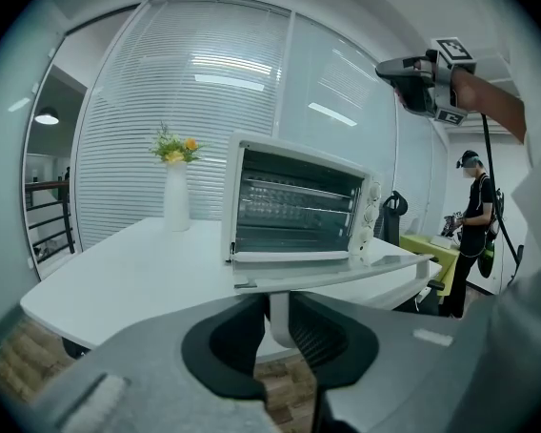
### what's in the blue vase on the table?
vase is white, holds flowers

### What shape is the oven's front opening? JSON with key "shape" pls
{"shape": "rectangular"}

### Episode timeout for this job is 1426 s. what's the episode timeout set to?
The episode timeout is 1426 s.

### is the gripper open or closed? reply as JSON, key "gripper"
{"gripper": "closed"}

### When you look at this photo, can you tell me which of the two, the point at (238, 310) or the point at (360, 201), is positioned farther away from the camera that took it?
The point at (360, 201) is the more distant one.

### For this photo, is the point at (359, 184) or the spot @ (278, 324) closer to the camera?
The nearer one is the spot @ (278, 324).

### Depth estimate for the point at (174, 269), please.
Maybe 261 mm.

